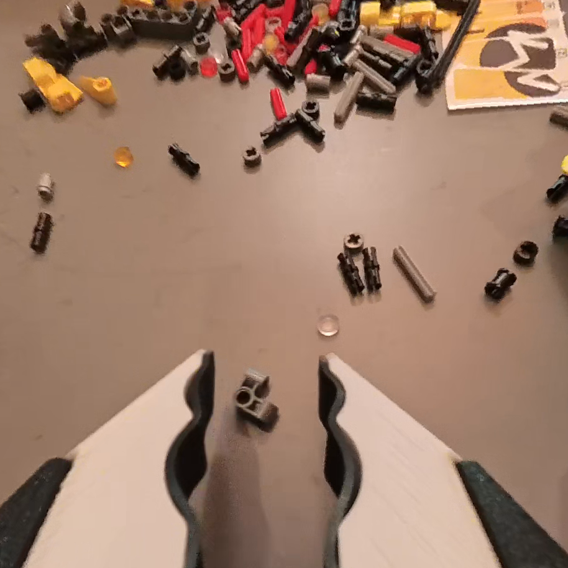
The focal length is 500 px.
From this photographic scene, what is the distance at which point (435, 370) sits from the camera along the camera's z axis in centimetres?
16.9

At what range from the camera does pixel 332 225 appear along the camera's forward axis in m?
0.20

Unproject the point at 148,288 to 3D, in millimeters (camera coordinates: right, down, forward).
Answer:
(-53, 4, 200)

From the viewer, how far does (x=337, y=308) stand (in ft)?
0.61

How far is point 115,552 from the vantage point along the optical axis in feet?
0.22

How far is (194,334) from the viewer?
0.612ft

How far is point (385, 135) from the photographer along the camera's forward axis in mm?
224

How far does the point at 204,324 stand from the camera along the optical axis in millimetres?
188

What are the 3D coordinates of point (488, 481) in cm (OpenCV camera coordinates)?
(3.7, 3.6, 8.4)

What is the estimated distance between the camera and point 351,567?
0.215 feet

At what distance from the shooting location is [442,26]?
9.79 inches
